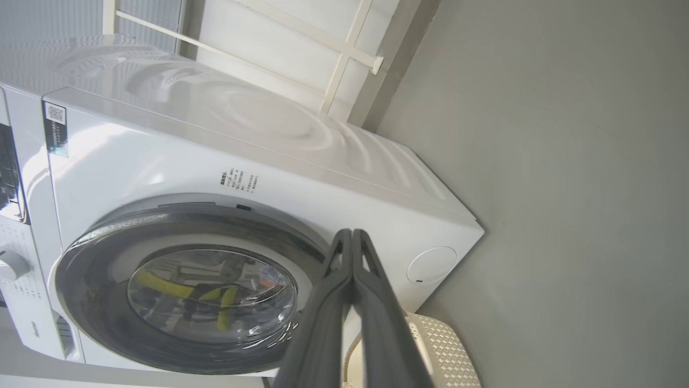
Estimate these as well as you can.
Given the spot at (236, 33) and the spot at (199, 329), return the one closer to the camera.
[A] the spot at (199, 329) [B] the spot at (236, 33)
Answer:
A
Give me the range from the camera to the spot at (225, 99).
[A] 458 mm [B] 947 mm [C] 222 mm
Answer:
A
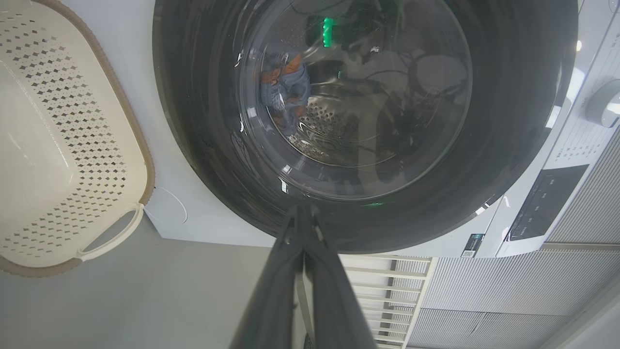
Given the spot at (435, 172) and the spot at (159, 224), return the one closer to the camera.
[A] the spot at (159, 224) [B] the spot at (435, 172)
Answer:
B
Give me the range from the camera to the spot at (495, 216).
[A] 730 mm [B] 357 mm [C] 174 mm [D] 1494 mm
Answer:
B
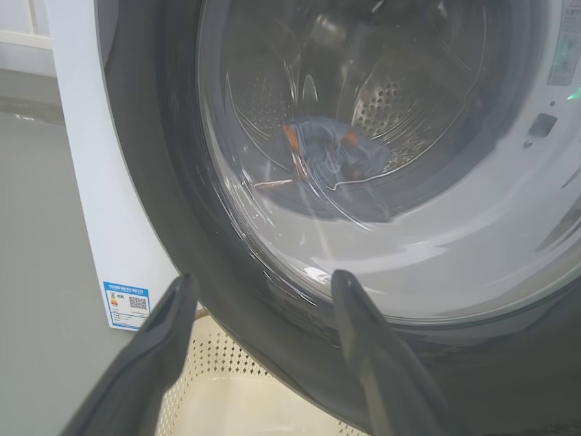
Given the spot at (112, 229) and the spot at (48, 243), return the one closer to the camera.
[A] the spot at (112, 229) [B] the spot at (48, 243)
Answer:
A
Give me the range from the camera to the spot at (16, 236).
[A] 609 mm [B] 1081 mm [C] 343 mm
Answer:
A
